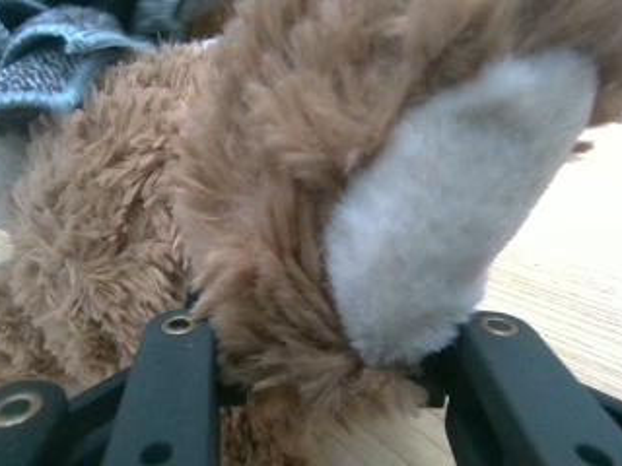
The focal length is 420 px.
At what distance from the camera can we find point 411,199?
62 mm

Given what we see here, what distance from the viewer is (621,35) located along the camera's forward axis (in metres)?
0.05

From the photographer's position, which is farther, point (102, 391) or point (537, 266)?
point (537, 266)

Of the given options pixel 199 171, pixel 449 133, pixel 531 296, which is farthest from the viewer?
pixel 531 296

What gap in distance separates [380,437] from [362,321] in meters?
0.08

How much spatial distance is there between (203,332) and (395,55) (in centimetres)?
5.3

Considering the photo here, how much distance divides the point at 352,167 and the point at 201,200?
0.101 feet

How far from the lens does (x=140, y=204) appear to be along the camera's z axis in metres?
0.10

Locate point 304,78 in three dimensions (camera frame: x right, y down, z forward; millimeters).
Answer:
(-1, -23, 64)

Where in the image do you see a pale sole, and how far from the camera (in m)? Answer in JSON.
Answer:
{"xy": [440, 214], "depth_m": 0.061}

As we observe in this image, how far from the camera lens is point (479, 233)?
63 mm

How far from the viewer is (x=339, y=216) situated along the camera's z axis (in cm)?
6.8

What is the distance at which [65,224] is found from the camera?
0.324 ft

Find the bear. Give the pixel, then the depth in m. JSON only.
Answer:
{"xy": [117, 214], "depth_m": 0.094}

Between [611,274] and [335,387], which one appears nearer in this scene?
[335,387]

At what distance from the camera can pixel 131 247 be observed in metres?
0.09

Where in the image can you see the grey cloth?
(32,59)

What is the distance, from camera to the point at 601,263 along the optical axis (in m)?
0.17

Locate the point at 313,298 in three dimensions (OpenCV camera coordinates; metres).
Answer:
(0.000, 0.011, 0.071)

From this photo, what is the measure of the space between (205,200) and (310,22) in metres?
0.04
